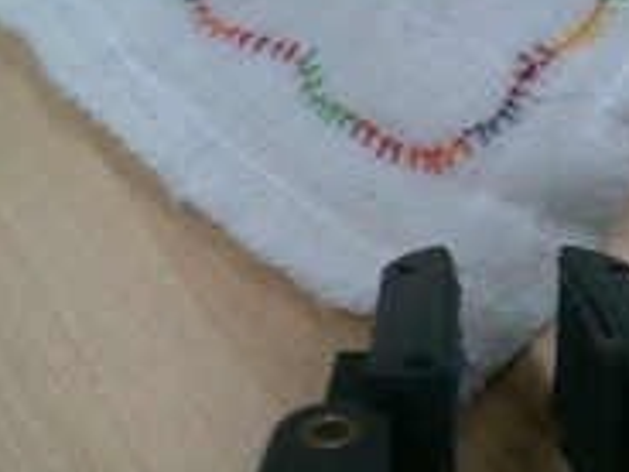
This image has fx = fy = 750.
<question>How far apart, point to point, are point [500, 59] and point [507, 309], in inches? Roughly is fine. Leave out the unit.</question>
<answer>2</answer>
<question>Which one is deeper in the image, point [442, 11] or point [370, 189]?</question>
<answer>point [442, 11]</answer>
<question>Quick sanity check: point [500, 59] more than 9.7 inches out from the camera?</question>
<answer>no</answer>
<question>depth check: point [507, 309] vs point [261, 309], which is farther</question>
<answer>point [261, 309]</answer>
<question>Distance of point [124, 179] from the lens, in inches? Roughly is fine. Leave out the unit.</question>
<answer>5</answer>
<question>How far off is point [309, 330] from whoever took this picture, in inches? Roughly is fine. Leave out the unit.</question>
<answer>5</answer>
